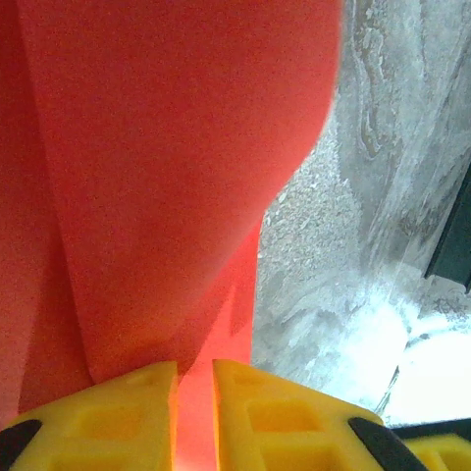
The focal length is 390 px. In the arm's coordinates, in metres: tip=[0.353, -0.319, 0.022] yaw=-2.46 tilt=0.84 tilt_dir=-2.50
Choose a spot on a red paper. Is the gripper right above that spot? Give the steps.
Red paper: at (162, 147)
Going straight down, the gripper lands at: (183, 374)
Error right in the picture ≈ -0.002 m
Error up in the picture ≈ 0.057 m
Picture right, in the arm's axes = (cos(yaw), sin(yaw)) = (cos(-2.46), sin(-2.46)) = (-0.777, -0.630)
Picture up, in the arm's axes = (-sin(yaw), cos(yaw)) = (0.630, -0.777)
Move = error right × picture right + error up × picture up = -0.002 × (-0.777, -0.630) + 0.057 × (0.630, -0.777) = (0.037, -0.043) m
Goal = tip + move = (0.353, -0.319) + (0.037, -0.043) = (0.390, -0.362) m
Length of the move = √(0.037² + (-0.043)²) = 0.057 m
Lined up (within 0.02 m)? 0.057 ≥ 0.02, so no
